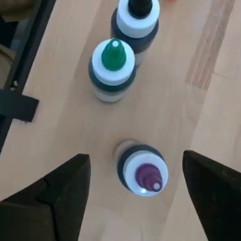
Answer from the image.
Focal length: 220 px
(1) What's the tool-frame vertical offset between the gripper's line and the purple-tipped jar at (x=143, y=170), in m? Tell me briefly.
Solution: Target offset 0.014 m down.
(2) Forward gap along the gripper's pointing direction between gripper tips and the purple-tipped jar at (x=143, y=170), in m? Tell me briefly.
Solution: That'd be 0.010 m.
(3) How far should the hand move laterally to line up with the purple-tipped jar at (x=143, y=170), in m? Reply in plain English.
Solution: 0.005 m right to line up with the purple-tipped jar at (x=143, y=170).
